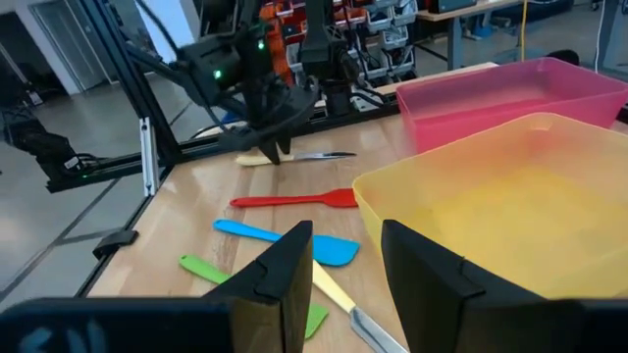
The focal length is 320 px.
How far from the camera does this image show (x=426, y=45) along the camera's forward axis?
11.171ft

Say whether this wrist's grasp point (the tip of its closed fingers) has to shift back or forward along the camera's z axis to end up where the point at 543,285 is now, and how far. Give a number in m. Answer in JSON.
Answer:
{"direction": "forward", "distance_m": 0.155}

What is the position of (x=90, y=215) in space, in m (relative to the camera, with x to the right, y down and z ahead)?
(-1.688, 0.279, 2.378)

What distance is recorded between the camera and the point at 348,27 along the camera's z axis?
200.1cm

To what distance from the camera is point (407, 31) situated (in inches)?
78.86

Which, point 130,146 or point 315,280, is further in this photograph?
point 130,146

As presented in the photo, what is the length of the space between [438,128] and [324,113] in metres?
0.291

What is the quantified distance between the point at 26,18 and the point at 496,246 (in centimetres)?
628.4

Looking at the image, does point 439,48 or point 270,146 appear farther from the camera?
point 439,48

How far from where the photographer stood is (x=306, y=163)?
1.768 feet

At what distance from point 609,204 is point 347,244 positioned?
0.267 meters

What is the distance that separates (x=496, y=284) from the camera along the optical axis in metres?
0.063

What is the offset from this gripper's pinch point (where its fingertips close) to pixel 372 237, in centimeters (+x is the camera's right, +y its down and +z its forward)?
(5.1, 4.5, 23.3)

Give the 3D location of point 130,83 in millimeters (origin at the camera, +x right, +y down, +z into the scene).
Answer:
(-328, -168, 563)

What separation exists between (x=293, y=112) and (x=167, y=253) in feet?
0.836

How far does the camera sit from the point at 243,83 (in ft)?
1.428

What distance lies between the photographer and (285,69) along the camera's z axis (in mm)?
2389

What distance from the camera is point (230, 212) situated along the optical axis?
46.2 centimetres

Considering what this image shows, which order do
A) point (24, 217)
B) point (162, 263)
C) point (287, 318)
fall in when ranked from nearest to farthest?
1. point (287, 318)
2. point (162, 263)
3. point (24, 217)

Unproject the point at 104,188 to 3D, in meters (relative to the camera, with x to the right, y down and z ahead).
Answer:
(-1.816, 0.091, 2.728)

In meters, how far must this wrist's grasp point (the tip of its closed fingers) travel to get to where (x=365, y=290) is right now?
0.213

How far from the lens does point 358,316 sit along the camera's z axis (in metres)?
0.276

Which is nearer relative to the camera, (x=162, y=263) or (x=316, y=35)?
(x=162, y=263)

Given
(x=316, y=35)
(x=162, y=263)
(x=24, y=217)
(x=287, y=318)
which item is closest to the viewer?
(x=287, y=318)

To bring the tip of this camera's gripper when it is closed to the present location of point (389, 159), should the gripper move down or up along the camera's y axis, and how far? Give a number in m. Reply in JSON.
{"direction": "up", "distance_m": 0.047}

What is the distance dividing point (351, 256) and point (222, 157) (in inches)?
15.55

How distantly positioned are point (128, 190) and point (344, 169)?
262.3cm
